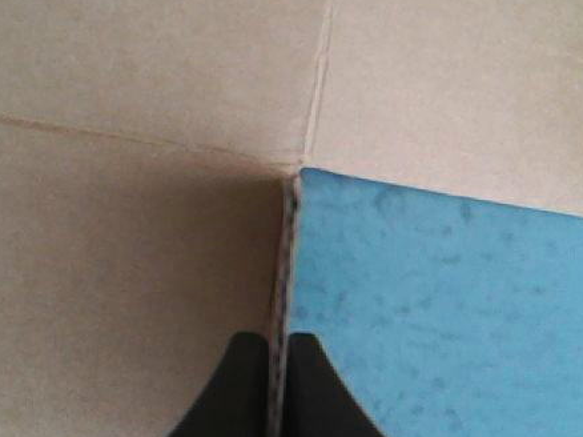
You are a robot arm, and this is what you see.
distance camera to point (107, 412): 17.7 cm
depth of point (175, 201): 17.5 cm
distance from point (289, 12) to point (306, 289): 7.6 cm
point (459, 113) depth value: 19.0 cm
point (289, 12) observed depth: 17.6 cm
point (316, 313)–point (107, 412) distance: 6.3 cm
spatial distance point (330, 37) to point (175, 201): 6.1 cm
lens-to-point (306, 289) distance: 18.6 cm
